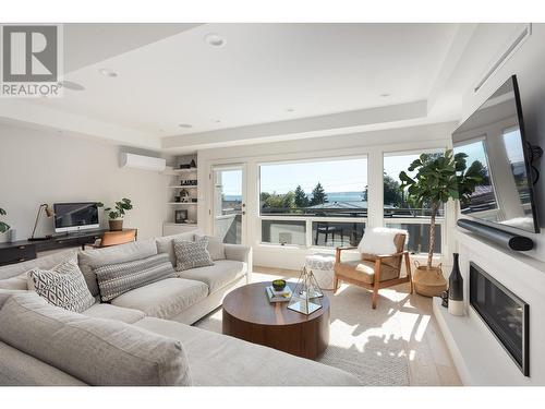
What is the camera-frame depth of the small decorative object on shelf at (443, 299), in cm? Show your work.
Edge pixels: (446, 290), (446, 308)
Real span parallel to the image plane ≈ 17.7 cm
Apparent span = 308 - 290 = 18 px
Focal length ≈ 270 px
Distance = focal length * real span / apparent span = 270 * 17.7 / 18 = 265.5 cm
